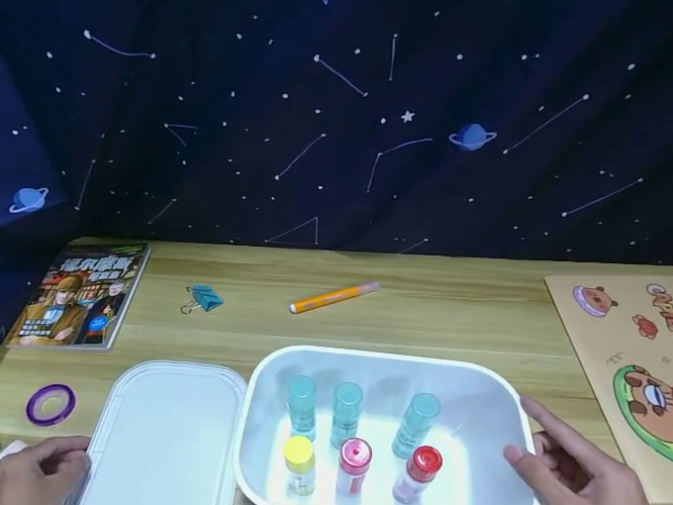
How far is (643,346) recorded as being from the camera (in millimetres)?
627

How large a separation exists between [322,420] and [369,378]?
0.253ft

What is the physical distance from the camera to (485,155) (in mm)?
571

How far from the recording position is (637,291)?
692 millimetres

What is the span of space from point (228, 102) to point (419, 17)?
0.681 ft

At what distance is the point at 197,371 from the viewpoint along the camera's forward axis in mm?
549

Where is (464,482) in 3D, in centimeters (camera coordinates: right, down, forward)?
(13.1, 26.3, 48.6)

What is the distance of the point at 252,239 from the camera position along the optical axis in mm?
717

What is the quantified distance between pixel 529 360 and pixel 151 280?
1.728 ft

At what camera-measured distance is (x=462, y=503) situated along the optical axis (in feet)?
1.546

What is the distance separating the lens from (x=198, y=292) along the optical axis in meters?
0.634

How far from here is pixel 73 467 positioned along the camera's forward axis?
43.7 cm

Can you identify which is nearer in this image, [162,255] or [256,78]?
[256,78]

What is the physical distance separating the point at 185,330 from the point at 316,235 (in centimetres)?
24.1

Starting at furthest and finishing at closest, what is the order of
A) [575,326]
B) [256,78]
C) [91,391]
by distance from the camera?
[575,326]
[91,391]
[256,78]

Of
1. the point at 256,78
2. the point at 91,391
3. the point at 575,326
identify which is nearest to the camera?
the point at 256,78

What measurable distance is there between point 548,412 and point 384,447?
0.188 m

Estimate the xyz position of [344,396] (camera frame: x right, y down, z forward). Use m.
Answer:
(0.007, 0.149, 0.430)

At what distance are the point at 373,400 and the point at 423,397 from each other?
103 millimetres

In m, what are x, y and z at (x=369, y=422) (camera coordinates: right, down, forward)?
(0.036, 0.213, 0.524)

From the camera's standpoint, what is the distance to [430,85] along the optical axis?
1.698 feet

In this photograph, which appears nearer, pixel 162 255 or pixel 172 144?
pixel 172 144
